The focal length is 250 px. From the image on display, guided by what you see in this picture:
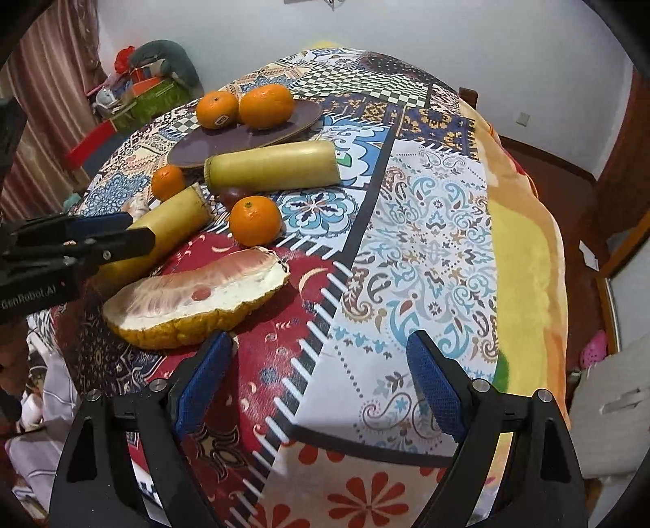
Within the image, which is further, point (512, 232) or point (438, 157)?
point (438, 157)

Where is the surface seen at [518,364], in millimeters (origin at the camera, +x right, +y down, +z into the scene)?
(122, 58, 109)

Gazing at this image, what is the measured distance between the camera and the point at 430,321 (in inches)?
4.90

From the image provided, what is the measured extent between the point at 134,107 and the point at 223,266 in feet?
5.640

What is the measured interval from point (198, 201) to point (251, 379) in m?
0.130

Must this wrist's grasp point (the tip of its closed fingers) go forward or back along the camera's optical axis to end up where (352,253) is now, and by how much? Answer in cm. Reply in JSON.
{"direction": "forward", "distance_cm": 2.0}

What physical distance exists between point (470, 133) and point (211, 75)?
68.99 inches

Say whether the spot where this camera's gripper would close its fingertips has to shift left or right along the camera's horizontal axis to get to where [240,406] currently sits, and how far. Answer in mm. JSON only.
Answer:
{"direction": "left", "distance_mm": 36}

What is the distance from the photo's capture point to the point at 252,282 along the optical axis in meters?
0.119

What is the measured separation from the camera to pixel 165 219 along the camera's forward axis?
153 millimetres

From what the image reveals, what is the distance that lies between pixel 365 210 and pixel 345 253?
0.043 meters

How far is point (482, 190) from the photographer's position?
184 millimetres

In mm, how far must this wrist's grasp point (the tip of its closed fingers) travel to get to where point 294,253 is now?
52

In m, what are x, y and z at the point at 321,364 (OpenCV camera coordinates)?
(0.002, 0.043, 0.109)

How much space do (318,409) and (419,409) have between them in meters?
0.049

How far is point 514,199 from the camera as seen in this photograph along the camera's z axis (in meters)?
0.189

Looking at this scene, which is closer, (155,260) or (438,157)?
(155,260)

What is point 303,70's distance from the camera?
44.8 cm

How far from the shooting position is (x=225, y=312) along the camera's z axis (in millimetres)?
109

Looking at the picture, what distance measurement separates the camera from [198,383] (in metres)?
0.075

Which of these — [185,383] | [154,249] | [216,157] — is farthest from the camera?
[216,157]

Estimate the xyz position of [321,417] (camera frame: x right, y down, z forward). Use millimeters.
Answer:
(2, 65, 97)

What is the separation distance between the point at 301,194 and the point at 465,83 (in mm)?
1529

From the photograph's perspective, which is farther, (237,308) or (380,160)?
(380,160)

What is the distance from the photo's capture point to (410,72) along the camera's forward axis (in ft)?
1.372

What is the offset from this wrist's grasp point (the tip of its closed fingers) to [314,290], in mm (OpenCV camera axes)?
(-3, -26, 3)

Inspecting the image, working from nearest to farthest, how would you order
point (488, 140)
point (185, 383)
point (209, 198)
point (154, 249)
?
point (185, 383)
point (154, 249)
point (209, 198)
point (488, 140)
